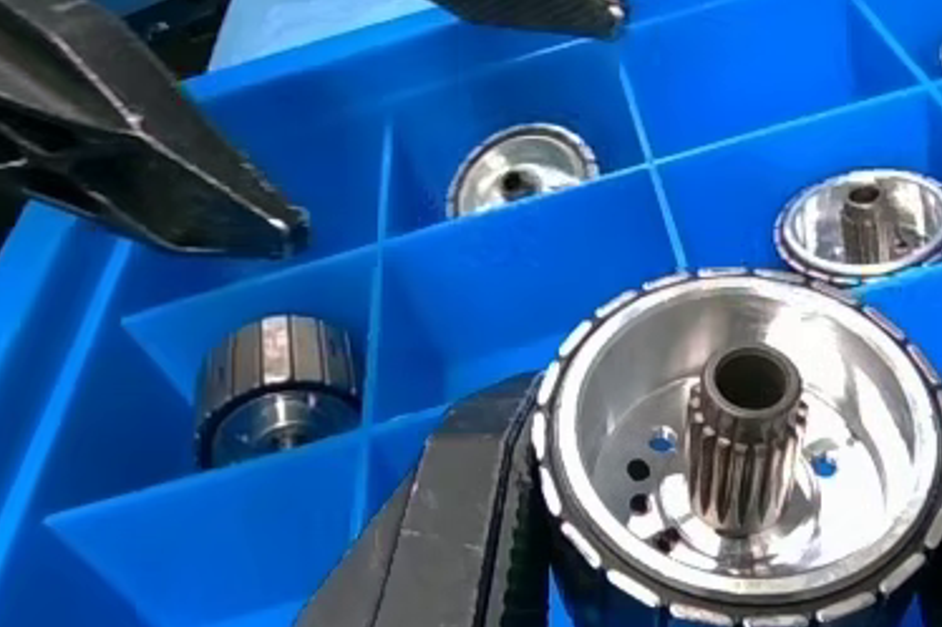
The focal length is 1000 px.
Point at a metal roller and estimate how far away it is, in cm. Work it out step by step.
Pixel: (746, 439)
Edge pixels: (540, 388), (915, 579)
Size in pixels = √((915 − 540)² + (579 − 388)²) = 421 px
True size ≈ 3.3 cm
Depth = focal length × true size / size in pixels = 1000 × 3.3 / 421 = 7.8 cm
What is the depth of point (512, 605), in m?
0.069
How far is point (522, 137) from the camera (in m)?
0.196
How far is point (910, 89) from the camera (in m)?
0.175
